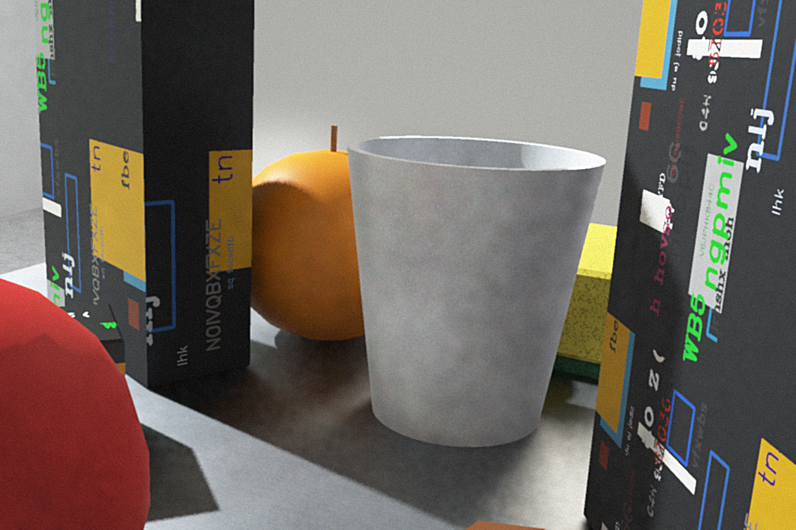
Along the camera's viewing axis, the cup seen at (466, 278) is 0.242 m out.
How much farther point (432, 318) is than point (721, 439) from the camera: 0.090 m.
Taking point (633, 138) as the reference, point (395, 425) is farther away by 0.070 m.
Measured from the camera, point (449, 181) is 0.233 m away.
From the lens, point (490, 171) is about 0.230 m away.
